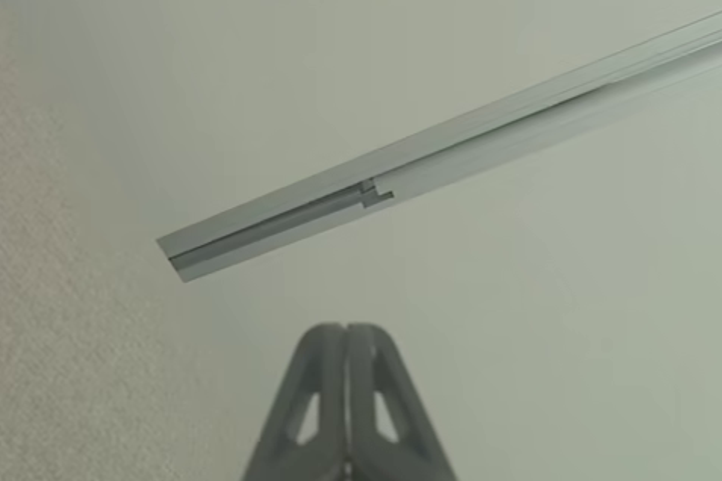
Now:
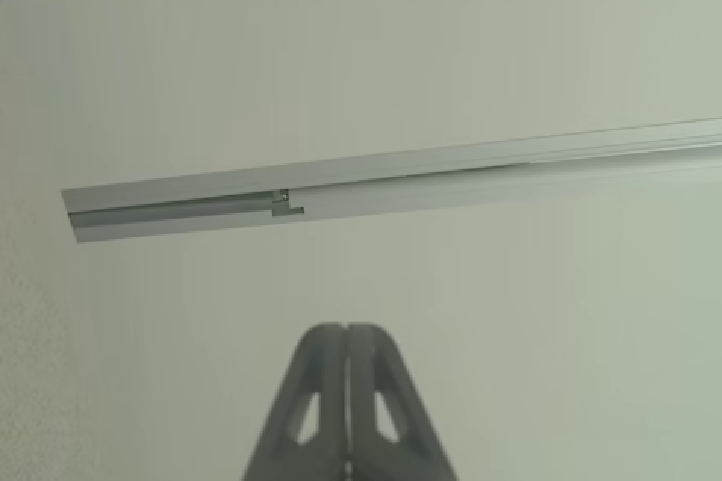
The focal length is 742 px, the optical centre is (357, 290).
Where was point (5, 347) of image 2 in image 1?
[140, 405]
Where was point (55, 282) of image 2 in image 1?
[172, 331]
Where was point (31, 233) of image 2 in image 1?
[138, 293]
